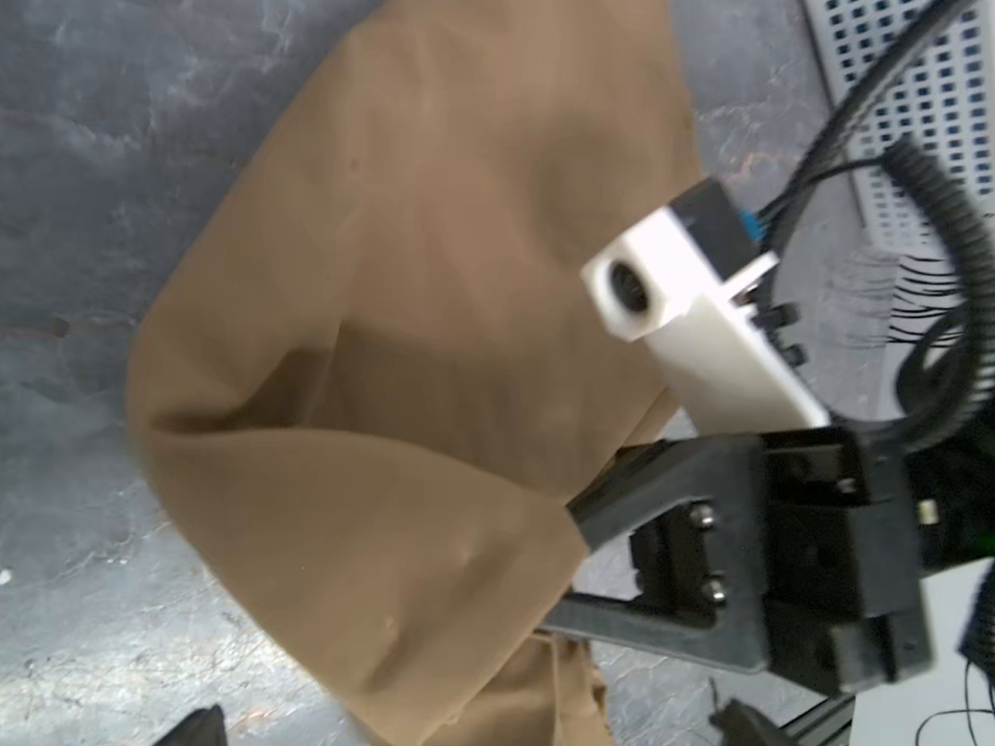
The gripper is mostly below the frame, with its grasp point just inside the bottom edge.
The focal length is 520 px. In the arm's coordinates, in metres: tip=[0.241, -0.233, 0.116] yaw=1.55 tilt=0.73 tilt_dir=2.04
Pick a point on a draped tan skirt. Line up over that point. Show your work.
Draped tan skirt: pixel (412, 361)
Spot straight below the gripper: (273, 544)
Error right in the picture ≈ 0.049 m
Error up in the picture ≈ 0.058 m
Picture right, in the arm's axes = (cos(yaw), sin(yaw)) = (cos(1.55), sin(1.55)) = (0.021, 1.000)
Picture up, in the arm's axes = (-sin(yaw), cos(yaw)) = (-1.000, 0.021)
Move = error right · picture right + error up · picture up = 0.049 · (0.021, 1.000) + 0.058 · (-1.000, 0.021) = (-0.057, 0.050) m
Goal = tip + move = (0.241, -0.233) + (-0.057, 0.050) = (0.184, -0.183) m
Distance to move = √((-0.057)² + 0.050²) = 0.076 m
Lined up to begin with (within 0.02 m)? 0.076 ≥ 0.02, so no
